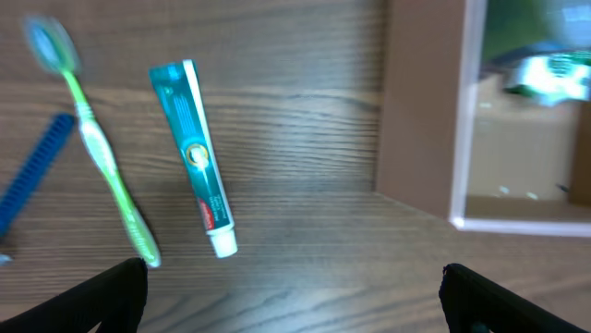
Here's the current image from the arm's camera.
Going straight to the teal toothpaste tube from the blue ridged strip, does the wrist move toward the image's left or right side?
right
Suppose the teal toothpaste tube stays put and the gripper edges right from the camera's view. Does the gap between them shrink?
no
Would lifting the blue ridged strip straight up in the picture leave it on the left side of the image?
yes
